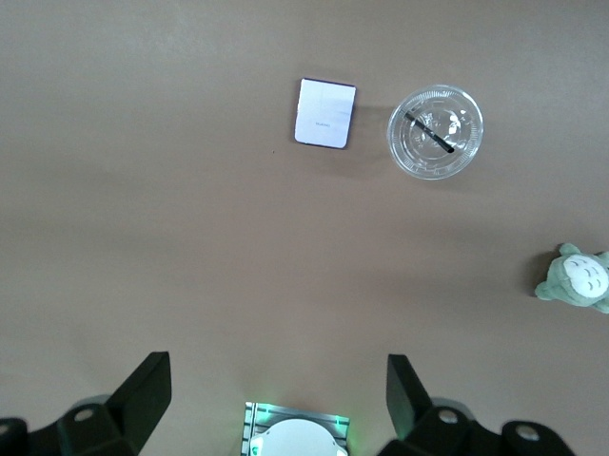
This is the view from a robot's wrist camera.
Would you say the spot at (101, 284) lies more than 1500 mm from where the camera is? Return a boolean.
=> False
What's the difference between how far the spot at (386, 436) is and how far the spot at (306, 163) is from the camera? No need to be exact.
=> 145 mm
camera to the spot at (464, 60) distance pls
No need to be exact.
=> 493 mm
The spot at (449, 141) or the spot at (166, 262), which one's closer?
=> The spot at (449, 141)
